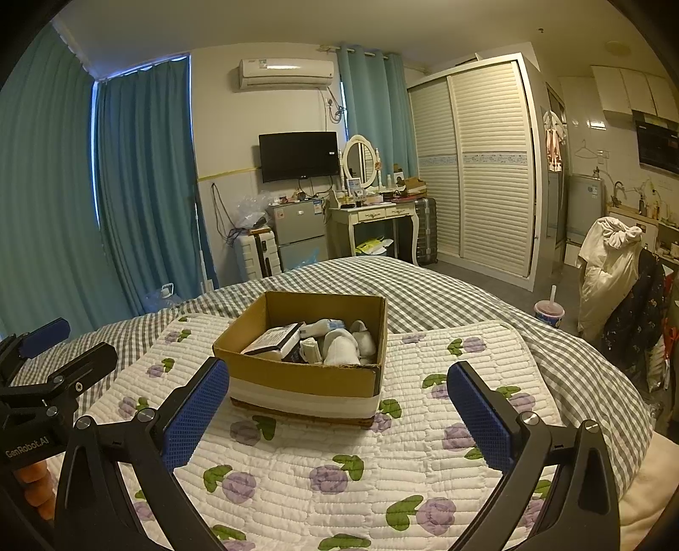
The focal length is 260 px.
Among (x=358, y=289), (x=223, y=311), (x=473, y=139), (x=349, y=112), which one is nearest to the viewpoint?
(x=223, y=311)

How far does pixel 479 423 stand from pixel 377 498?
0.214 m

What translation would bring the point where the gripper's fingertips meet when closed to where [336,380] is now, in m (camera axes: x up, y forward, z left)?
(-0.072, 0.152, 0.003)

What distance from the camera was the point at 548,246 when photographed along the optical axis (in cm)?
181.1

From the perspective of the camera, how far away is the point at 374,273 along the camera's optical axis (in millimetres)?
727

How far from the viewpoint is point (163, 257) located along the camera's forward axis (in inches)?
74.59

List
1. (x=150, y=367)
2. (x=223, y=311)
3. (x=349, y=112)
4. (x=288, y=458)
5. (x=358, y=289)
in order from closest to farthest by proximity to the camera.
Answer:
(x=288, y=458) → (x=150, y=367) → (x=223, y=311) → (x=358, y=289) → (x=349, y=112)

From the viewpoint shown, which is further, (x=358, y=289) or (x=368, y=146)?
(x=368, y=146)

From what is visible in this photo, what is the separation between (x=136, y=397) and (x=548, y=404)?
662mm

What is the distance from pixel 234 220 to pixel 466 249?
7.219ft

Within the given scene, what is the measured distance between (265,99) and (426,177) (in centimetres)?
186.5

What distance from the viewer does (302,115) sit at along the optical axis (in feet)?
6.666

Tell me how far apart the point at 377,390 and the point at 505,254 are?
7.481ft

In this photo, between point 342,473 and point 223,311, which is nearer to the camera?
point 342,473

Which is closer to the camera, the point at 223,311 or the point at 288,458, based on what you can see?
the point at 288,458

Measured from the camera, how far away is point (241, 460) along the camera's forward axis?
0.259 metres

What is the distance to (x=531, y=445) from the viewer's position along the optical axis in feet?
0.156

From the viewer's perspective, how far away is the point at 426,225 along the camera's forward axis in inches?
97.00

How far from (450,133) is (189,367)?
2.734 meters

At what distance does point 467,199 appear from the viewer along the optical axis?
2205 mm

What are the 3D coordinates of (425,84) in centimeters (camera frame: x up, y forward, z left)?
(214.0, 208.0, -93.2)

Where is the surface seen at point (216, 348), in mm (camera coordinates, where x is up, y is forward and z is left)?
(-81, 298, 153)

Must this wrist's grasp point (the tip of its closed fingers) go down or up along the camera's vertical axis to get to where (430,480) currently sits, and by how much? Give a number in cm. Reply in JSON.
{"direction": "down", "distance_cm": 17.7}

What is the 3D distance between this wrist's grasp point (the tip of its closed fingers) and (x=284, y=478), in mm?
227

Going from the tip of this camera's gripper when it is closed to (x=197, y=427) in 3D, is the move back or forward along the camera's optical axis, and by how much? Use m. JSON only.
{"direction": "back", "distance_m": 0.055}

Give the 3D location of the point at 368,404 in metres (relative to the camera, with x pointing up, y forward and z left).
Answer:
(-0.146, 0.294, -0.036)

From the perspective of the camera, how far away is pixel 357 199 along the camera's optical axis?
87.30 inches
